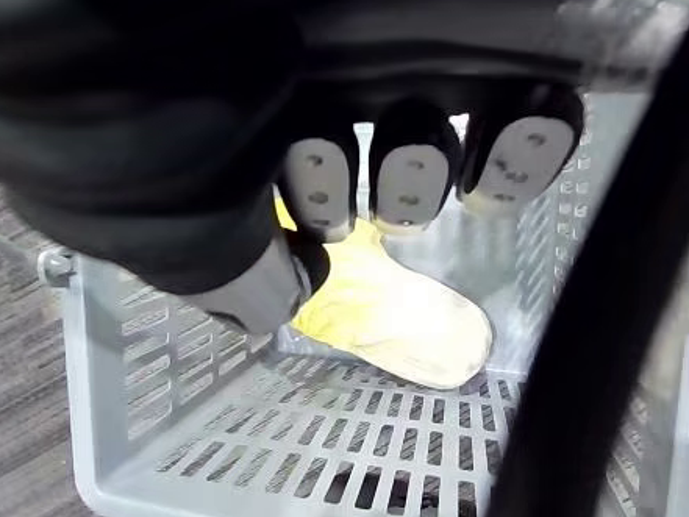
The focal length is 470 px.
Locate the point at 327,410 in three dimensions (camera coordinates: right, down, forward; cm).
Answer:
(-1.2, 10.0, 31.3)

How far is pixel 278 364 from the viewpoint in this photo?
0.374m

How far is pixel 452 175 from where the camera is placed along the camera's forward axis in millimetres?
97

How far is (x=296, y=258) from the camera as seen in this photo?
113 mm

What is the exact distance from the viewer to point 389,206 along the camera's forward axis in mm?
105

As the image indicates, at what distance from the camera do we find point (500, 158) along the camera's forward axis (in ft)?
0.300

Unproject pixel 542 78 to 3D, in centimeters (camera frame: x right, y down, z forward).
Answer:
(3.1, -2.8, 7.6)

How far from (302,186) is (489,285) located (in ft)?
1.059

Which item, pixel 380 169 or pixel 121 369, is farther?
pixel 121 369

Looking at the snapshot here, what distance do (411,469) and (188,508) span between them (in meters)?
0.116

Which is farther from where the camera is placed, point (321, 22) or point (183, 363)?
point (183, 363)

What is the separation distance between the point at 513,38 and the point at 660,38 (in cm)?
2.0

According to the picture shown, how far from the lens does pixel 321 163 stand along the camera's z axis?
0.091 meters

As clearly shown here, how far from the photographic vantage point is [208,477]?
0.245m

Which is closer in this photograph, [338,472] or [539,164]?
[539,164]

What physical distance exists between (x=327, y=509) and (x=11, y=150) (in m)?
0.225

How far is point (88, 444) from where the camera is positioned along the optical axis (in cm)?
22.2

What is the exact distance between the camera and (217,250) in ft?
0.246

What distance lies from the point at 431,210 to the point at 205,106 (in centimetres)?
6.3

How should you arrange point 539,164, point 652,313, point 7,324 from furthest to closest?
point 7,324
point 539,164
point 652,313

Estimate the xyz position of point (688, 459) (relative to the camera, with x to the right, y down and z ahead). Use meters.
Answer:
(0.124, 0.073, 0.179)

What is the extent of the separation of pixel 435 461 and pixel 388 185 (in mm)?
214

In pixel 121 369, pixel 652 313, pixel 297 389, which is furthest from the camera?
pixel 297 389
